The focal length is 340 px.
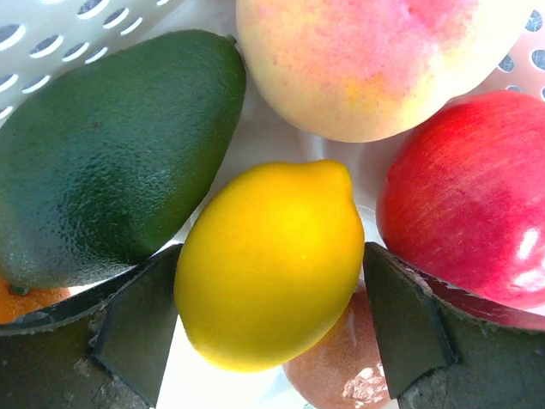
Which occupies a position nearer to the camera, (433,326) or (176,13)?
(433,326)

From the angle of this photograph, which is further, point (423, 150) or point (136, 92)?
point (423, 150)

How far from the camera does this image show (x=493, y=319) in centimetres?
6.6

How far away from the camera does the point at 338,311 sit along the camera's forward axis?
115 millimetres

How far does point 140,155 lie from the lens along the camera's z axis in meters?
0.091

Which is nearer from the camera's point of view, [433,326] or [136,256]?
[433,326]

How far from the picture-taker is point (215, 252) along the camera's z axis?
4.15 inches

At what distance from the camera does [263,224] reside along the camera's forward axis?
104 millimetres

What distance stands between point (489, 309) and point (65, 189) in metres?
0.109

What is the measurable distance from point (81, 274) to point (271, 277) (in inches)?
2.26

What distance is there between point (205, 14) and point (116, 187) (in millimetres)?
69

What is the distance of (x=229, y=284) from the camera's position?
4.05 inches

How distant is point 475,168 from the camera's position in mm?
100

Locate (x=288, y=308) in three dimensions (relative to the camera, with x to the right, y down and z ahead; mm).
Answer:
(5, 32, 104)

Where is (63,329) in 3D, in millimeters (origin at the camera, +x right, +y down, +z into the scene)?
(-40, 24, 64)

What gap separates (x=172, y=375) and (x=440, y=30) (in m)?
0.203

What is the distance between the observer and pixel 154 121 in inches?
3.58

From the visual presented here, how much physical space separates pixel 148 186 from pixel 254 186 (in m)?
0.034

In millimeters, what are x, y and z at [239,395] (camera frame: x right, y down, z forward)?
(-20, 116, 203)

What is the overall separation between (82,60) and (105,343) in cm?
8.0

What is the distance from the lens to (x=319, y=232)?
106 mm
